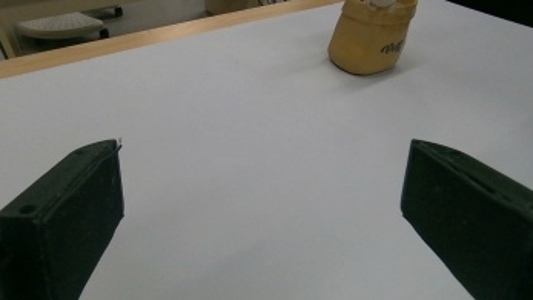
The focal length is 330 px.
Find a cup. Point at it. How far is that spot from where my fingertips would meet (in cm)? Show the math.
Where the fingertips would meet: pixel (256, 159), depth ≈ 11.4 cm
Cup: pixel (369, 39), depth ≈ 35.5 cm
Forward = object depth - fingertip depth = 35.5 - 11.4 = 24.1 cm
Right of the fingertips ≈ 14.1 cm
Down from the fingertips ≈ -11.2 cm
Straight-line distance = sqrt(forward^2 + right^2 + down^2) = sqrt(24.1^2 + 14.1^2 + (-11.2)^2) = 30.1 cm
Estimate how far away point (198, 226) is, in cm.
22.6
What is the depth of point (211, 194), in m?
0.247
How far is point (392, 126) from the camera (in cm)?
31.1
